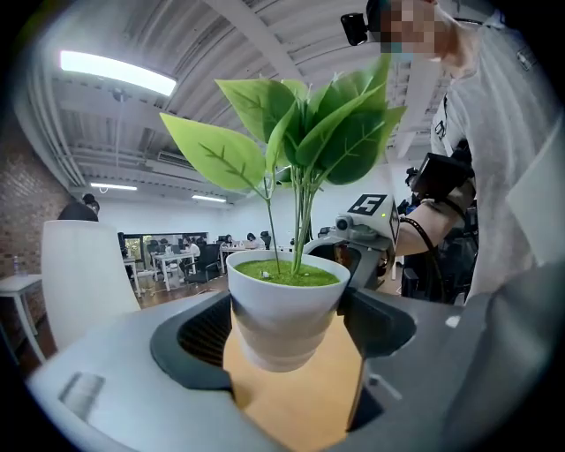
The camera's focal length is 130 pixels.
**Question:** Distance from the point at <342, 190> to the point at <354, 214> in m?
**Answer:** 3.93

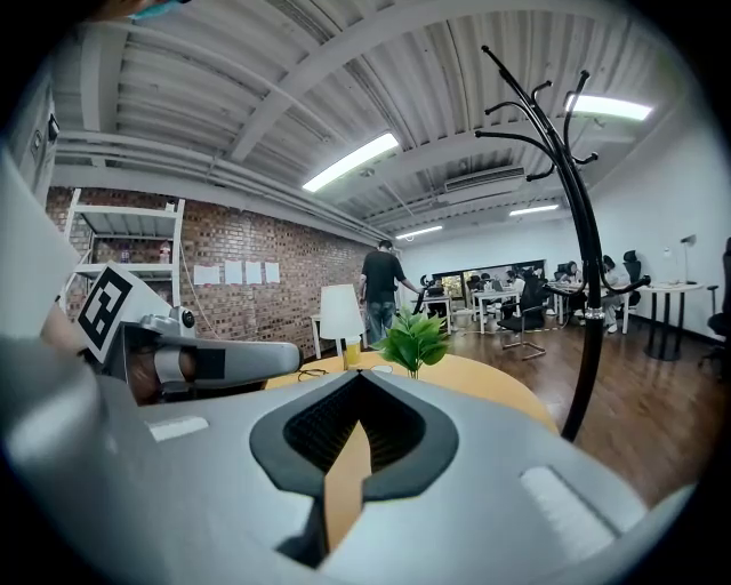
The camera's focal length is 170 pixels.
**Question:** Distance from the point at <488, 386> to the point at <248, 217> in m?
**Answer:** 2.97

